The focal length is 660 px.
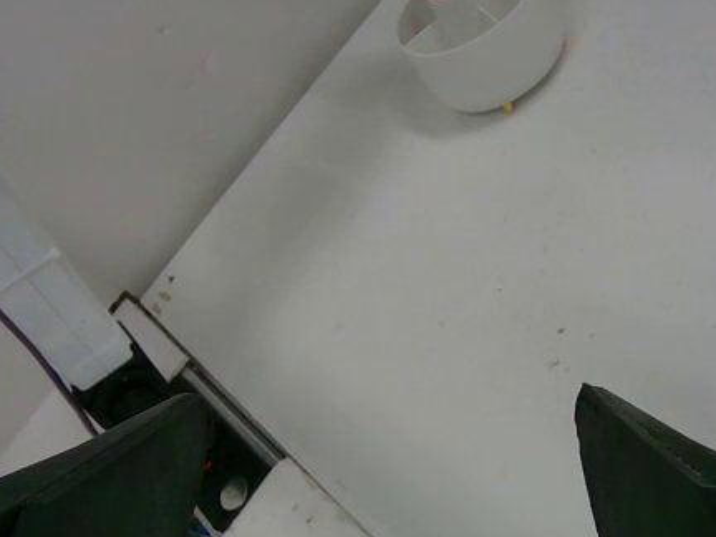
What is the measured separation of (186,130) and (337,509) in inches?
20.99

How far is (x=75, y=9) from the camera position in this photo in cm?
73.6

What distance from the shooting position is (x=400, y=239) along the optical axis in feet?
2.07

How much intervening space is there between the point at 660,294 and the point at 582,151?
166mm

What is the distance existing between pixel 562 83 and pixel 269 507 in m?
0.47

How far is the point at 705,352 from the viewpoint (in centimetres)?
40.4

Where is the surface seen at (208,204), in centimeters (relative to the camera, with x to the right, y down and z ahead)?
(-19.6, -8.3, 89.2)

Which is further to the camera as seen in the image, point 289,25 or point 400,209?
point 289,25

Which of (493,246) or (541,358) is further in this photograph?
(493,246)

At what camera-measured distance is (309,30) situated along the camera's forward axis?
2.957 feet

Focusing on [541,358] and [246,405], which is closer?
[541,358]

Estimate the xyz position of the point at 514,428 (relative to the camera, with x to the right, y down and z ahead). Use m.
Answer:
(0.112, 0.114, 0.454)

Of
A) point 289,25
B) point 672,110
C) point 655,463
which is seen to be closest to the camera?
point 655,463

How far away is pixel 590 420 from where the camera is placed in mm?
133

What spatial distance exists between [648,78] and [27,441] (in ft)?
2.61

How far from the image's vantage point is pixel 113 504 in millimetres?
103

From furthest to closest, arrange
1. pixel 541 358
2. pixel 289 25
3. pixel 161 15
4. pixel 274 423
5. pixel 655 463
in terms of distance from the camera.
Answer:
pixel 289 25 > pixel 161 15 > pixel 274 423 > pixel 541 358 > pixel 655 463

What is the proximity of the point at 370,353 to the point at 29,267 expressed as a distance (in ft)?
0.88

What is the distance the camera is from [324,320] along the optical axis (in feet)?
2.07

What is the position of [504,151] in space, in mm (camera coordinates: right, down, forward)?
(138, -109, 615)

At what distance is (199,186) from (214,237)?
0.298 ft

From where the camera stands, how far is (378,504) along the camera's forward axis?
484mm

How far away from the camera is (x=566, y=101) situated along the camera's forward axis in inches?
23.75
